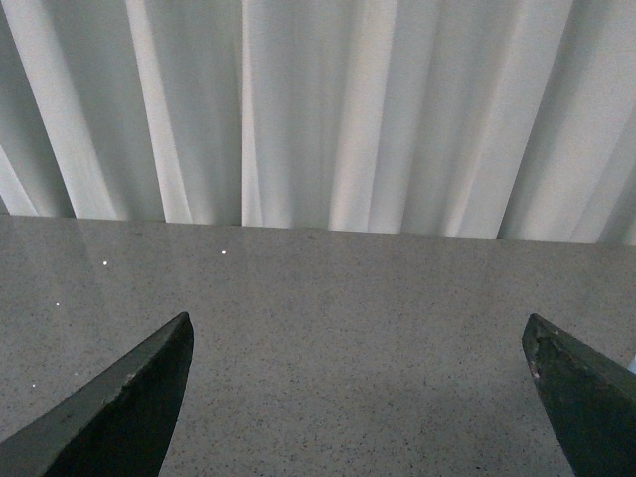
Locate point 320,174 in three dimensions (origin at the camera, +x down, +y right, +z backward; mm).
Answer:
(-117, 5, -664)

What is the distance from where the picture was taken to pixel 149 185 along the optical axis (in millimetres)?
684

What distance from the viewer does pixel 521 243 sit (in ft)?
2.187

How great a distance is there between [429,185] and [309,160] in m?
0.202

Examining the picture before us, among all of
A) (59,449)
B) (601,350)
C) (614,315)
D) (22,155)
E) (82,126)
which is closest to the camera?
(59,449)

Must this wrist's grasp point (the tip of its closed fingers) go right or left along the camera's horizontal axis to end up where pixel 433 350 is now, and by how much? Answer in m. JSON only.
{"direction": "right", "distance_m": 0.123}

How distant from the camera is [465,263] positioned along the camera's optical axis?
611mm

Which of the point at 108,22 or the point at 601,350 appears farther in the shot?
the point at 108,22

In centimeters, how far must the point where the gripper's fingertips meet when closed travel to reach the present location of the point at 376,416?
31.0

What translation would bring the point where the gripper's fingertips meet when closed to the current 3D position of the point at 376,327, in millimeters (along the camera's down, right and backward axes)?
(79, 62, -380)

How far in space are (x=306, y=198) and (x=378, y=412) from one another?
1.304 feet

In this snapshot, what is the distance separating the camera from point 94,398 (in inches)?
2.68

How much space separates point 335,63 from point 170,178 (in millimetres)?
313

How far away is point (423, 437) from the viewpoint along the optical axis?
0.355 meters

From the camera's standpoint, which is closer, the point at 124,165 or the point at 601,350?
the point at 601,350

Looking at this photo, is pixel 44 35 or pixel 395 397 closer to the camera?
pixel 395 397

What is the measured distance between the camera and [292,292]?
0.540m

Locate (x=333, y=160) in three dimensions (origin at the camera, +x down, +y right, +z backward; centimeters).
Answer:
(-13.5, 2.6, -63.8)

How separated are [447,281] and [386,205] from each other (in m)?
0.168

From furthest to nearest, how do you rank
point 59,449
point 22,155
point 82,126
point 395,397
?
point 22,155 → point 82,126 → point 395,397 → point 59,449

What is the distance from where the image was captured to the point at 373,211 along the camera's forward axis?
26.43 inches

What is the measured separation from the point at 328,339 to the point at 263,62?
367mm

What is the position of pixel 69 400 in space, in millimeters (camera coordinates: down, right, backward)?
(27, -43, -68)

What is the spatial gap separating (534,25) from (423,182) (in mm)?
254

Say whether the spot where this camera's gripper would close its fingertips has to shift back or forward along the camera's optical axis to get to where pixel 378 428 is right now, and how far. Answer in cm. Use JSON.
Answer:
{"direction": "forward", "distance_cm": 26.1}

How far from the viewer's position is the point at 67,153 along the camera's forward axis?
622 millimetres

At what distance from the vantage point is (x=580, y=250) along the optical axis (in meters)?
0.651
